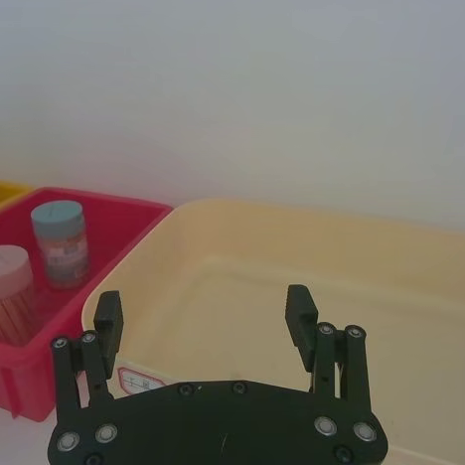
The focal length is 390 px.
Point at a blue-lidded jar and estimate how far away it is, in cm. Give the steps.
Position in the image: (58, 221)
Edges: (54, 201), (71, 286)
Size in pixels = √((71 − 54)² + (286 − 201)²) = 87 px
Actual size ≈ 8.8 cm
Distance from the camera = focal length × actual size ÷ size in pixels = 390 × 8.8 ÷ 87 = 39.4 cm
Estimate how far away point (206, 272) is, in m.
0.424
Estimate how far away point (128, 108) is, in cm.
44.0
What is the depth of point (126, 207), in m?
0.429
